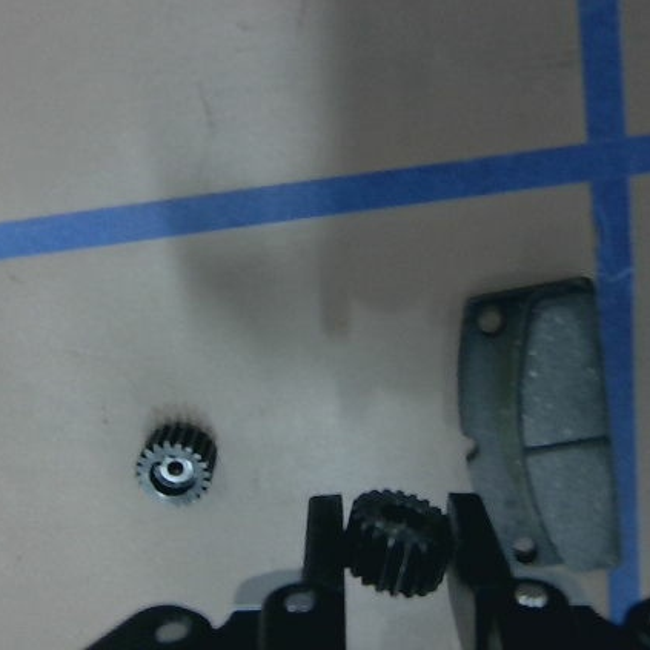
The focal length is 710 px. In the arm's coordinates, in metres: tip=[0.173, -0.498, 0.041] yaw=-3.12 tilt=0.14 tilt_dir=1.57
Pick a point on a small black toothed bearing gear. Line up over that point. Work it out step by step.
Small black toothed bearing gear: pixel (398, 535)
Spot straight below the gripper: (394, 539)
Offset right in the image ≈ -0.001 m
Offset up in the image ≈ 0.014 m
Image right, in the arm's axes = (cos(yaw), sin(yaw)) = (cos(-3.12), sin(-3.12)) = (-1.000, -0.022)
Image up, in the arm's axes = (-sin(yaw), cos(yaw)) = (0.022, -1.000)
Move = offset right · image right + offset up · image up = -0.001 · (-1.000, -0.022) + 0.014 · (0.022, -1.000) = (0.001, -0.014) m
Target = tip + move = (0.173, -0.498) + (0.001, -0.014) = (0.174, -0.512) m
Distance to move = √(0.001² + (-0.014)²) = 0.014 m
Already lined up (within 0.02 m)? 0.014 < 0.02, so yes
